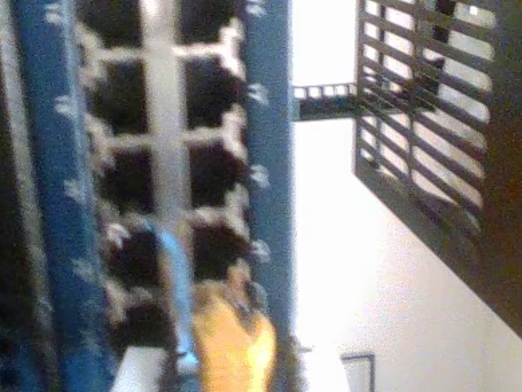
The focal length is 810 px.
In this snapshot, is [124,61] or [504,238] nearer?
[124,61]

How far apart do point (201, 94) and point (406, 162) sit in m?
0.373

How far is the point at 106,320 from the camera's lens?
0.142 metres

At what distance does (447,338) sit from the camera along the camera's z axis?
321.3 cm

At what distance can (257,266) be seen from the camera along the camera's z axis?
0.145 m

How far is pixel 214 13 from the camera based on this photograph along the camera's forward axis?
128mm

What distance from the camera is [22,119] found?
0.122 meters

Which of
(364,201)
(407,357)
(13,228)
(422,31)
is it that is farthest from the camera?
(407,357)

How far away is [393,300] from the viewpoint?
3048 mm

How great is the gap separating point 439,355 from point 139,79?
324.4cm

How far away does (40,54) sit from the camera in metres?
0.123

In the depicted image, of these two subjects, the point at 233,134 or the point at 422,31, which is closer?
the point at 233,134

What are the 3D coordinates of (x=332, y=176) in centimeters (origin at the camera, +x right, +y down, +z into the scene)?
(24.4, -6.9, 278.7)

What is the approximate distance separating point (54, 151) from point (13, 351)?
3.2 cm

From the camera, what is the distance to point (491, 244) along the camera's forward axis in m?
0.394

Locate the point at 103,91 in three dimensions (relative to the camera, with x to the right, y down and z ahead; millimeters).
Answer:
(-25, -17, 128)
